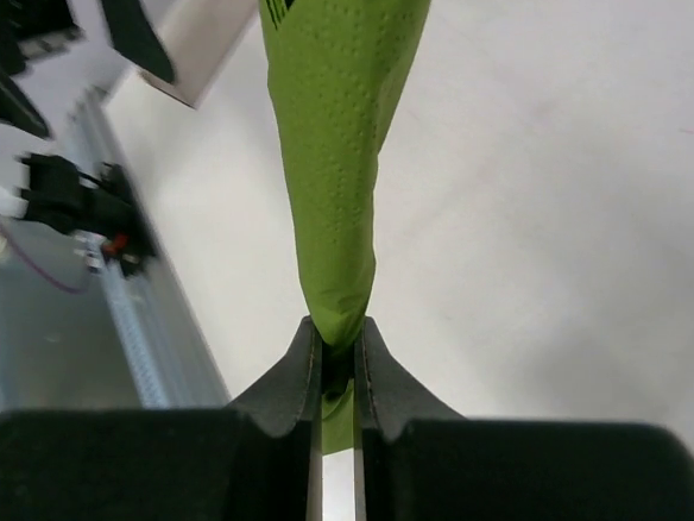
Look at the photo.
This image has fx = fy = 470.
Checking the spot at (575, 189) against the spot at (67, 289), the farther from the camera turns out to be the spot at (67, 289).
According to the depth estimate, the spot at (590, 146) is 38.1 cm from the camera.
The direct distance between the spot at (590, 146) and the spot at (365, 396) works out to 37.4 cm.
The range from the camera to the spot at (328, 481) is 43.9 cm.
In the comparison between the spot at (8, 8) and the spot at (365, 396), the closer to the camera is the spot at (365, 396).
